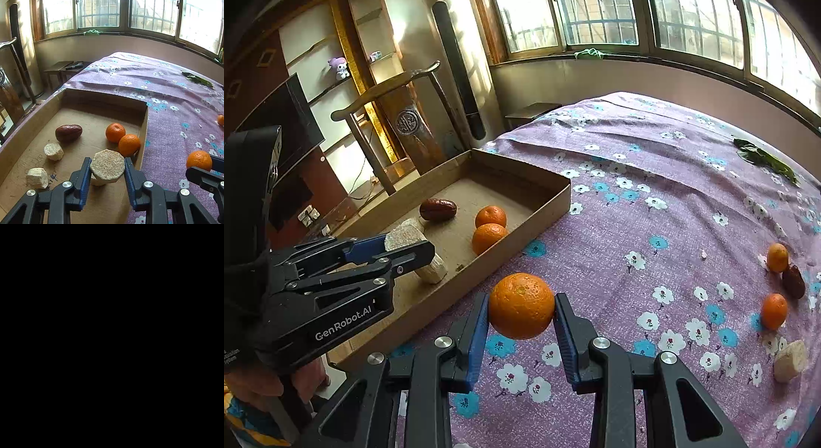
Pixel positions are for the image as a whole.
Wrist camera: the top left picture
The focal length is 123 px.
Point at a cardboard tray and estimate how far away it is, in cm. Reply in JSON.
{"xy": [145, 132], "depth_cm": 19.6}
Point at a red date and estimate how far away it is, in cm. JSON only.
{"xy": [68, 132], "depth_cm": 19.4}
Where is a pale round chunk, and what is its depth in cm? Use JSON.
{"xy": [107, 167], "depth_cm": 10.5}
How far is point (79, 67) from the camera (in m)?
1.24
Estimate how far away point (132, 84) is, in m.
0.38
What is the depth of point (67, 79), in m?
1.36
